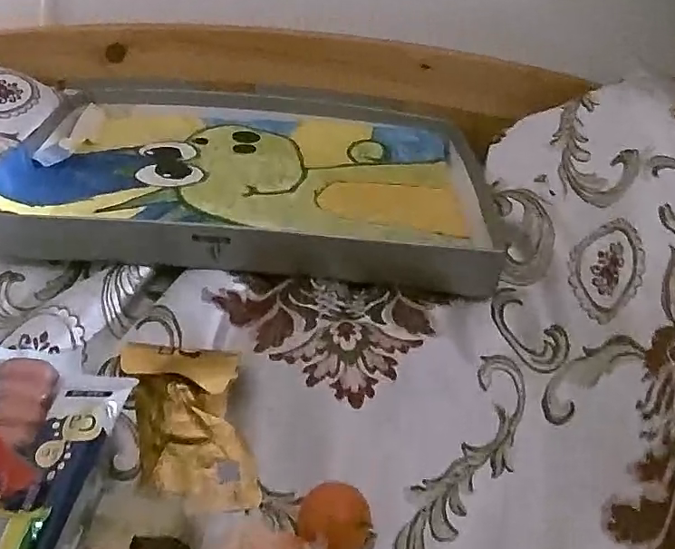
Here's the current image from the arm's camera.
Could you check which is nearer to the camera, the wooden rail at pixel [329, 62] or the spot at [307, 245]? Answer in JSON. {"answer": "spot at [307, 245]"}
At what distance from the camera does the spot at [230, 466] appear, in cm? Answer in JSON. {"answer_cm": 33.3}
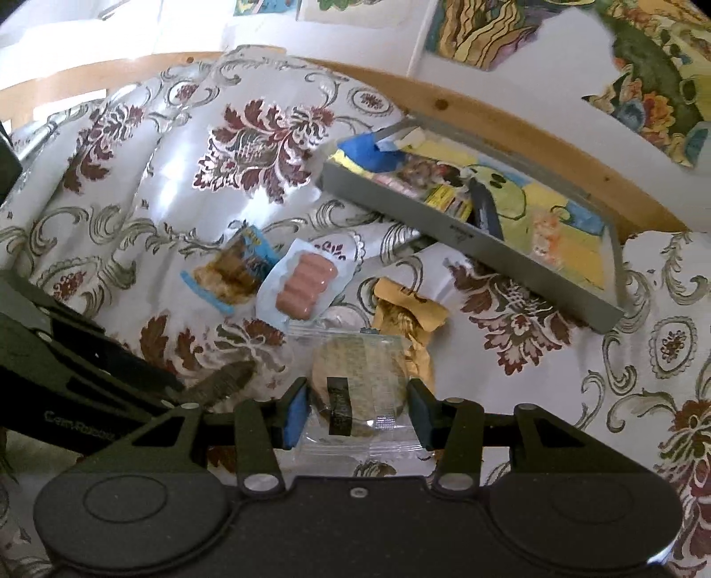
Could you check which is nearer to the camera, the spot at [437, 403] or the crumpled gold foil sachet at pixel [400, 318]? Answer in JSON. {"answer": "spot at [437, 403]"}
At what distance from the camera does the spot at [191, 192] appear, in cm? Answer in JSON. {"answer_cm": 31.4}
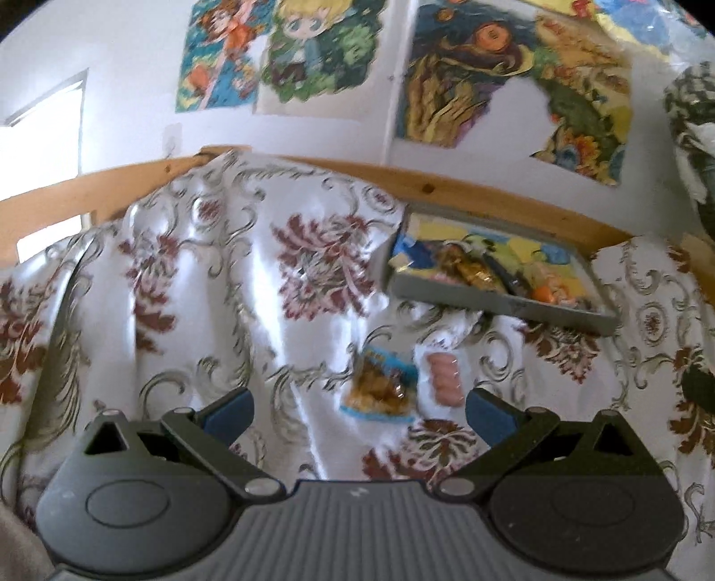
Could you check which is nearer to the camera, the patterned cloth at pixel [178, 277] or the spot at [146, 74]? Answer in JSON. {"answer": "patterned cloth at pixel [178, 277]"}
At what distance from the camera does the spot at [410, 332] appear, in cm? Answer in JSON. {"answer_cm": 40.8}
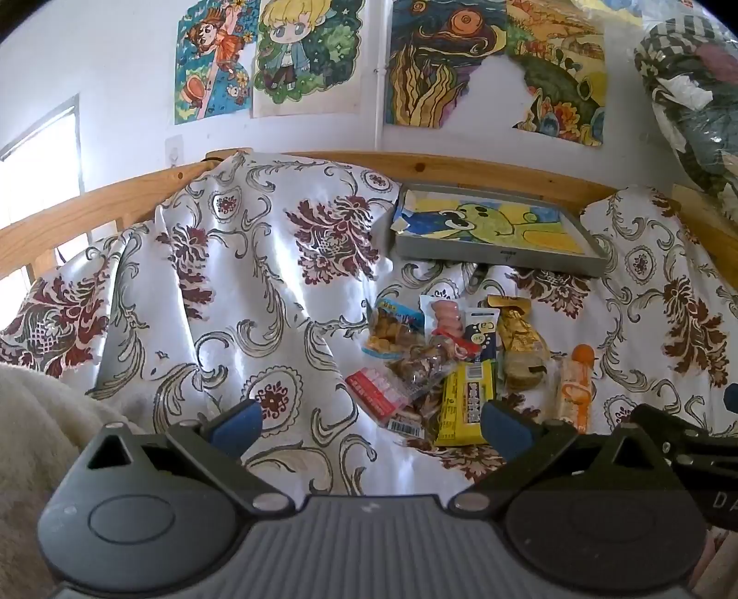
Could you check which is nearer to the camera, the yellow bar packet at pixel [466, 403] or the gold-foil pack at pixel [518, 341]? Answer in JSON. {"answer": "yellow bar packet"}
At what distance from the camera does the shallow grey tray at pixel [498, 257] appear, in cm? Answer in JSON. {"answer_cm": 47.6}
